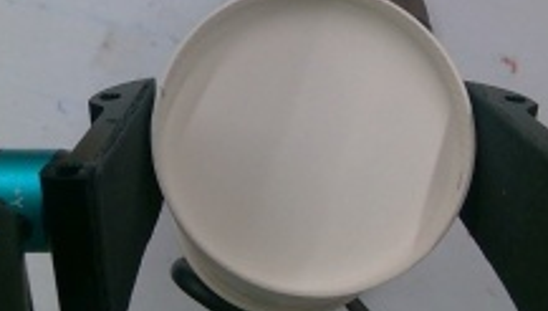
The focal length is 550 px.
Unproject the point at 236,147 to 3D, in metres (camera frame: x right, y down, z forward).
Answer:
(-0.007, -0.002, 0.100)

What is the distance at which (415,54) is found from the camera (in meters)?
0.104

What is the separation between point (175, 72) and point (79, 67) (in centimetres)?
24.5

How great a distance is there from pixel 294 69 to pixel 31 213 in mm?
53

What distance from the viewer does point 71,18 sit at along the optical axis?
325 mm

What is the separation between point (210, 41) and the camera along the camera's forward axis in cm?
10.4

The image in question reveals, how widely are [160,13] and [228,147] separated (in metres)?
0.246

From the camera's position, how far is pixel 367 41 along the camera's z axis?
10.5cm

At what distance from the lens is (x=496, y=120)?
0.311 ft

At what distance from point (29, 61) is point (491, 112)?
11.65 inches

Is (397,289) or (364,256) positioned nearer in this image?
(364,256)

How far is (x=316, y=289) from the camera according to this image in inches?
3.73

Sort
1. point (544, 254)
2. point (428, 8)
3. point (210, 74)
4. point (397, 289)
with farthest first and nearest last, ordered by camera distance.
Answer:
point (428, 8) → point (397, 289) → point (210, 74) → point (544, 254)

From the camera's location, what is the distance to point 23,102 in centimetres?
31.8

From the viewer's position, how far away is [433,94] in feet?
0.333

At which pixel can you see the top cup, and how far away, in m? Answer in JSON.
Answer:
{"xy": [309, 152], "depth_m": 0.100}

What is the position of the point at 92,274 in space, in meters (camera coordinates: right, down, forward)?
(-0.026, 0.017, 0.078)
